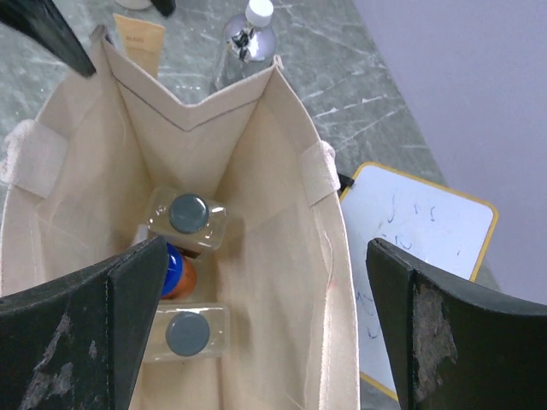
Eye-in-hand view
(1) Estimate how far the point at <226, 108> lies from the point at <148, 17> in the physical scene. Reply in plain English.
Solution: Taking depth into account, the point at <148, 17> and the point at <226, 108> are 40.4 centimetres apart.
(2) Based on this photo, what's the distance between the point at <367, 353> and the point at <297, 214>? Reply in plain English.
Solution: The distance of the point at <367, 353> from the point at <297, 214> is about 24.2 centimetres.
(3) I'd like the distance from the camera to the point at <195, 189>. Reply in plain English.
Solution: From the viewpoint of this photo, the point at <195, 189> is 34.4 centimetres away.
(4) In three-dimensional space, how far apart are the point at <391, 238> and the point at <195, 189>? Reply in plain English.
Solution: The point at <195, 189> lies at a distance from the point at <391, 238> of about 28.9 centimetres.
